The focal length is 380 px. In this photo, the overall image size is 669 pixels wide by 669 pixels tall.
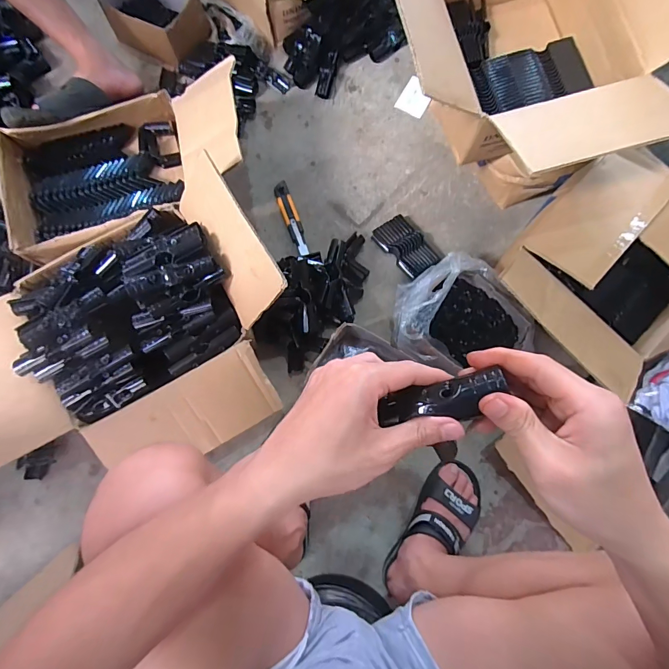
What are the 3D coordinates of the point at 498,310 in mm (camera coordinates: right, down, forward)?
(316, -46, 735)

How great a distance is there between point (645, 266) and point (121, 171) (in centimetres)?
102.9

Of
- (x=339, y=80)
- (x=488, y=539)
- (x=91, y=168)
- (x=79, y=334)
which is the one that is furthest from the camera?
(x=339, y=80)

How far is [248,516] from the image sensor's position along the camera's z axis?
9.55 inches

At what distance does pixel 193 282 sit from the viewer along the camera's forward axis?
0.600 meters

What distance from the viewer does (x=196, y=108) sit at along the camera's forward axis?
712 millimetres

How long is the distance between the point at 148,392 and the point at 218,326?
159mm

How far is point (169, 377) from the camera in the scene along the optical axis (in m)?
0.639

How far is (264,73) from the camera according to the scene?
2.894 feet

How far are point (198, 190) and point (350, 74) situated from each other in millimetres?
532

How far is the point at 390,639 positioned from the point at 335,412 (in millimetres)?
411

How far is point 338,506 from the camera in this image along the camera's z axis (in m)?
0.720

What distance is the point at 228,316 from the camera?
0.646m

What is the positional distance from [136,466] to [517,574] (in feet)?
1.434

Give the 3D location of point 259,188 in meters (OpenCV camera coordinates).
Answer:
(-0.167, -0.324, 0.844)

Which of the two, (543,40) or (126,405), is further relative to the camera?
(543,40)

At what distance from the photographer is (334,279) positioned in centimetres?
71.0

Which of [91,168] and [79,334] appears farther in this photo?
[91,168]

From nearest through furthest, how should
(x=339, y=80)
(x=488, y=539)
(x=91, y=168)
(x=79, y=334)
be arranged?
(x=79, y=334) < (x=488, y=539) < (x=91, y=168) < (x=339, y=80)

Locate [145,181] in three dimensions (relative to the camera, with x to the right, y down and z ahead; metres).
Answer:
(-0.385, -0.312, 0.780)

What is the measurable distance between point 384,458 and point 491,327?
0.569 m

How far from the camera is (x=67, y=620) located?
24.6cm
